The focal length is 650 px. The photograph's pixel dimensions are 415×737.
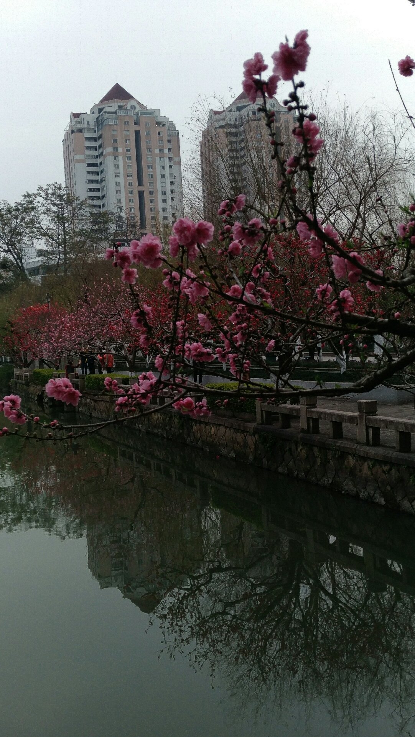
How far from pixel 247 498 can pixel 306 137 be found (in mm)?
8897

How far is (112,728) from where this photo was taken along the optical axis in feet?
15.9

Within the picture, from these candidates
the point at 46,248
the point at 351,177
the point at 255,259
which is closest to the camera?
the point at 255,259

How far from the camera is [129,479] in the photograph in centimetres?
1338

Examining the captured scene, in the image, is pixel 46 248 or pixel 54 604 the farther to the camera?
pixel 46 248

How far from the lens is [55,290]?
1339 inches

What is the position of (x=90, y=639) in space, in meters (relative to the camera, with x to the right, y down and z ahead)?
(-1.13, 2.63, 6.30)

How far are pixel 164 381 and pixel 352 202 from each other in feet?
45.0

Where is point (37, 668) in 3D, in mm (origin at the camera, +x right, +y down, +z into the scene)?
(-1502, 2648, 5750)

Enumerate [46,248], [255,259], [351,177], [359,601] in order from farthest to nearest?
1. [46,248]
2. [351,177]
3. [359,601]
4. [255,259]

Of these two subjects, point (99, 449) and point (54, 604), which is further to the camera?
point (99, 449)

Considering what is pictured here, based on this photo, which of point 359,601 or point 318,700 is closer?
point 318,700

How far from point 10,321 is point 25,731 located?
33211 mm

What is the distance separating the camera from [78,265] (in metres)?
35.2

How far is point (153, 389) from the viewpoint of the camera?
416cm

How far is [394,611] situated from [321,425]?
16.9 ft

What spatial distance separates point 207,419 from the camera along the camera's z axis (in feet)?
47.9

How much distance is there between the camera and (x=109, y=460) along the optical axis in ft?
50.9

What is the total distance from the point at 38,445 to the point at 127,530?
340 inches

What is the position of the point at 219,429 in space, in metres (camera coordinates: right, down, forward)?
(0.26, 1.33, 14.16)

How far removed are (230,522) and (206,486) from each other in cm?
219

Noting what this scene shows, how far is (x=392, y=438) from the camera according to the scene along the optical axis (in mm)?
9984

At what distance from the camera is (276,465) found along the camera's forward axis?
39.2 feet
